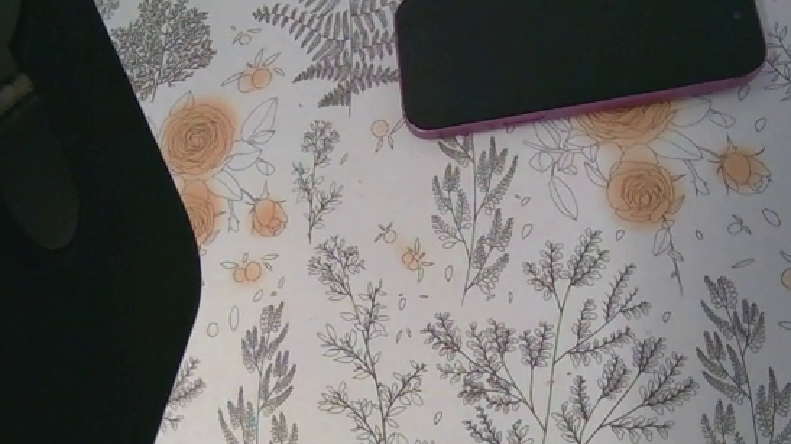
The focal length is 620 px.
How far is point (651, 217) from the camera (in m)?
0.25
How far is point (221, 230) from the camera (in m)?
0.29
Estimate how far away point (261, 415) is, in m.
0.27
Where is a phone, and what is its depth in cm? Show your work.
Pixel: (618, 28)
Edges: (400, 70), (755, 2)
Size in pixels = √((755 - 400)² + (70 - 2)²) = 361 px
Actual size ≈ 14.7 cm
Distance from the camera = focal length · actual size / size in pixels = 620 · 14.7 / 361 = 25.2 cm
